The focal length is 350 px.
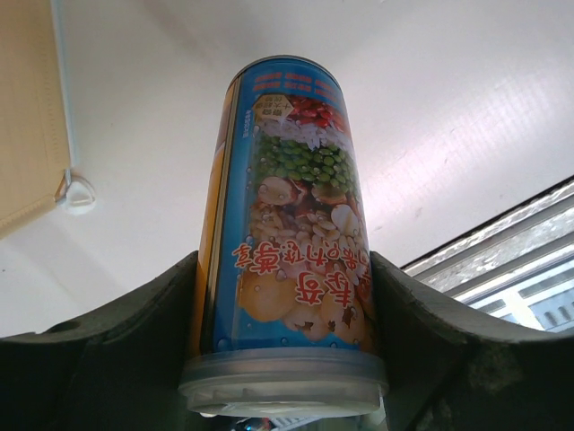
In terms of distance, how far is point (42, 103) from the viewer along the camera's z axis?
0.261 meters

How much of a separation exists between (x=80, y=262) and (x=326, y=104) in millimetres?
340

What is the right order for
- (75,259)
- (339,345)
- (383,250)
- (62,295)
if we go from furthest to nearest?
1. (62,295)
2. (75,259)
3. (383,250)
4. (339,345)

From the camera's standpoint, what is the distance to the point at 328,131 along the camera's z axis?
0.453 feet

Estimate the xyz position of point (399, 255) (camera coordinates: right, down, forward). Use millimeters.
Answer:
(95, 34, 302)

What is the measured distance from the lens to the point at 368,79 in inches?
9.53

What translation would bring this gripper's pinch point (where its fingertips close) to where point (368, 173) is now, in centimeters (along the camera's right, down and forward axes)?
(6.4, -5.2, 12.4)

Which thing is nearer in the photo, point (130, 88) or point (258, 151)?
point (258, 151)

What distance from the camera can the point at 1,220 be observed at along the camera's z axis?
0.249 meters

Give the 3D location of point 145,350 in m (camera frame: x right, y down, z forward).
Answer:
(-0.034, 0.032, 0.082)

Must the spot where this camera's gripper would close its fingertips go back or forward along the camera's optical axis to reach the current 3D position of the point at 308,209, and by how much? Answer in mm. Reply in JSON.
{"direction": "back", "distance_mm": 36}

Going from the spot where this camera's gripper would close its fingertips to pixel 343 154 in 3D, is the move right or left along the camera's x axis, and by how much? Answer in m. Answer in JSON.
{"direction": "right", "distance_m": 0.023}

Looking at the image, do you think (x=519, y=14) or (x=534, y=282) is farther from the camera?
(x=534, y=282)

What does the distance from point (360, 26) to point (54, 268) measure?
387 mm

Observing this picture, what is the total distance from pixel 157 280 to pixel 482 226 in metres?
0.259

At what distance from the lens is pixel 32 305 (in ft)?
1.368

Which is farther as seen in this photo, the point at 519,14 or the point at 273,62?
the point at 519,14

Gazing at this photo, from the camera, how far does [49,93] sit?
26.6cm

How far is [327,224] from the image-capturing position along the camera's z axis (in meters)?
0.112

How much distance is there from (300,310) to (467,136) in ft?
0.707

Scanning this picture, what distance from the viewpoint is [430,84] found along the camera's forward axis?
0.237 m

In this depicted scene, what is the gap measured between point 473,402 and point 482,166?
23.3cm

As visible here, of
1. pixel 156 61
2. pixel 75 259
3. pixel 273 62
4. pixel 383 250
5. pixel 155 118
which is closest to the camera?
pixel 273 62

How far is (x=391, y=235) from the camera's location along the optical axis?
29.5 cm

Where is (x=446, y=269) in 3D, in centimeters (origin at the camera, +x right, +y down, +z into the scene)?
(13.5, 4.6, 29.9)

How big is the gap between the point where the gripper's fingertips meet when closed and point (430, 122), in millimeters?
166

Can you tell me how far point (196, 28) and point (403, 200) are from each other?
200mm
